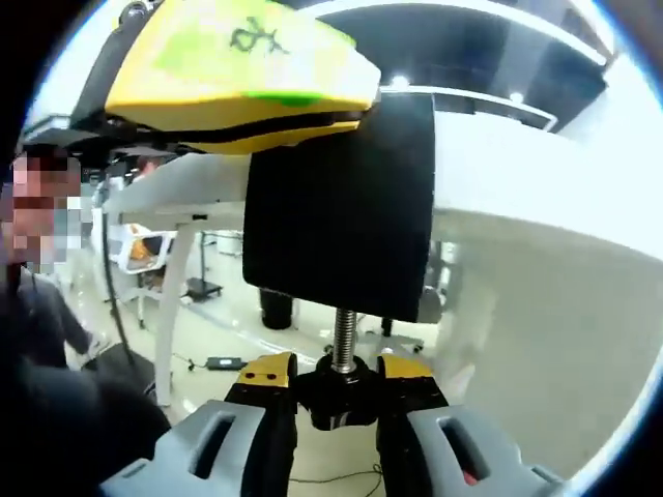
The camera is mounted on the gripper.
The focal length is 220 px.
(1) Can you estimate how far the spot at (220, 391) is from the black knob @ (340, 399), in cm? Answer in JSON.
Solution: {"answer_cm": 95.5}
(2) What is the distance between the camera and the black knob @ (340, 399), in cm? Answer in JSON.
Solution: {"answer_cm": 7.5}
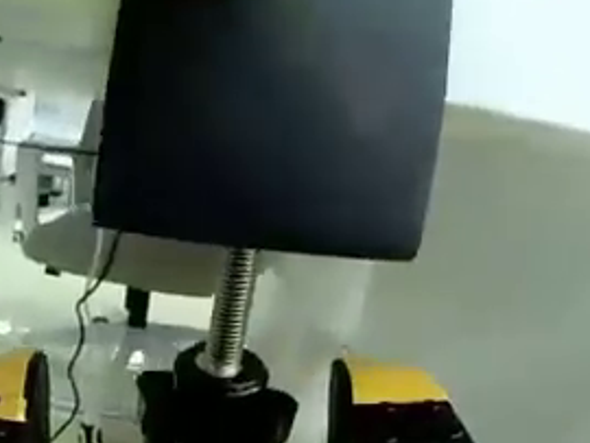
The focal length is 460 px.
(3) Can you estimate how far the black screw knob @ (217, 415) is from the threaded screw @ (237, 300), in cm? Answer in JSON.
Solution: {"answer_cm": 2.6}
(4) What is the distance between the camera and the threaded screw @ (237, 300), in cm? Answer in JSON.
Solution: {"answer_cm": 9.4}
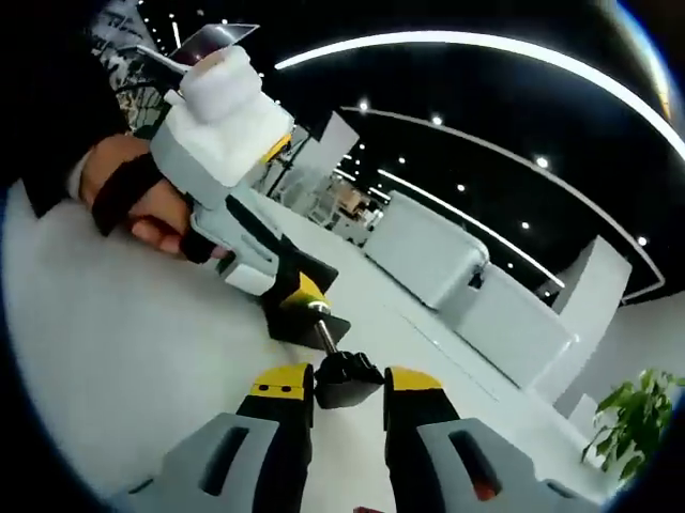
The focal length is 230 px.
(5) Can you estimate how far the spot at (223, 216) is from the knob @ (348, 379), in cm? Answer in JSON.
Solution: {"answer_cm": 11.5}
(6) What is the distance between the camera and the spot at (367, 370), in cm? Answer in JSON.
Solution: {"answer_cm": 10.2}
